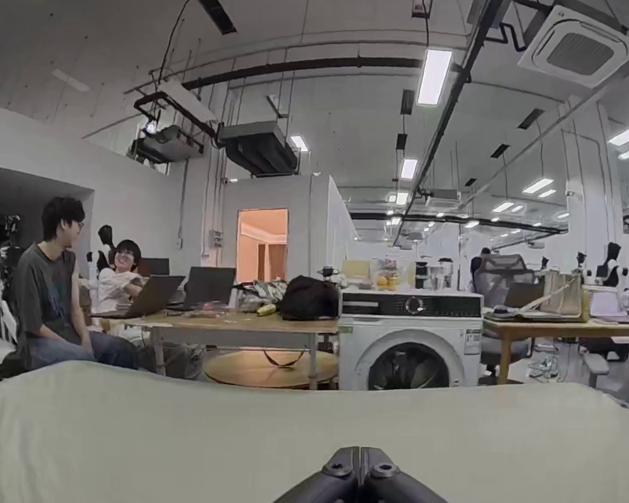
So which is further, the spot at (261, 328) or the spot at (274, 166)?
spot at (274, 166)

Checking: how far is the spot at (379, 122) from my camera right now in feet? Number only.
24.8

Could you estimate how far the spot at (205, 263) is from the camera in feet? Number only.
19.7

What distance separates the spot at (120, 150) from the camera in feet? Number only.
17.1

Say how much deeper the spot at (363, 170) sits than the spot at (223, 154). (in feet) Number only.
7.2

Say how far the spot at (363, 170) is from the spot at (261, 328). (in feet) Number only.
27.3

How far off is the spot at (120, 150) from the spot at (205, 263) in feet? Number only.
9.6

